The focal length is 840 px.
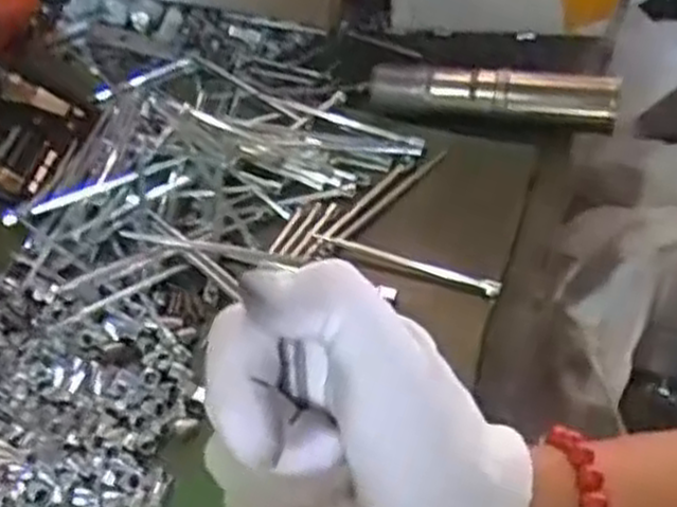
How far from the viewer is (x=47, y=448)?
12.83 inches

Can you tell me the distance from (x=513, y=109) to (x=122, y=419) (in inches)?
9.45

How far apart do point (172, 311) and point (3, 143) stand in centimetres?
12.9

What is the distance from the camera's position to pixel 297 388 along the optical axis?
0.27 meters

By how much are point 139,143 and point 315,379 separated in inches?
7.59

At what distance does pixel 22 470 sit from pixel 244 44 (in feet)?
0.89

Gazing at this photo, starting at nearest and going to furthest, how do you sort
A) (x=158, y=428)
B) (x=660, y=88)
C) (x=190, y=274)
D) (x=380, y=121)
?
(x=158, y=428) < (x=190, y=274) < (x=380, y=121) < (x=660, y=88)

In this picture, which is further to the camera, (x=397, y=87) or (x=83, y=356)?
(x=397, y=87)

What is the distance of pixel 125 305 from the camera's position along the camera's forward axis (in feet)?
1.20

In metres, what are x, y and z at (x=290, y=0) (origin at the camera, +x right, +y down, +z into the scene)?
(-0.027, -0.145, 0.477)

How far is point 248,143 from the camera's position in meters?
0.41

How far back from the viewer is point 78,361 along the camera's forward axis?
34.7 cm

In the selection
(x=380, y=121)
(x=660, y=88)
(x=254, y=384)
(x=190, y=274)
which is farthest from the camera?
(x=660, y=88)

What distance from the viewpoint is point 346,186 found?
407 millimetres

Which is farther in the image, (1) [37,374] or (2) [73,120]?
(2) [73,120]

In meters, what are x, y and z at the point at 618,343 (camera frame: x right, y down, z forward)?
(0.215, 0.069, 0.657)

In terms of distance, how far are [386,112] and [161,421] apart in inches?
7.85

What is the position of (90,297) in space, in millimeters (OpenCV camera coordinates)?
(-110, 20, 366)

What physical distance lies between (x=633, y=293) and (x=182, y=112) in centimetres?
38.8

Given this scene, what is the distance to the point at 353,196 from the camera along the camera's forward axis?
1.330 ft

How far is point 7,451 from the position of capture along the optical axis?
0.33 m

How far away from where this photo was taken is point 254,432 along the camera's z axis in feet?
0.80

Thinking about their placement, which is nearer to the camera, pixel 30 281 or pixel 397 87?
pixel 30 281
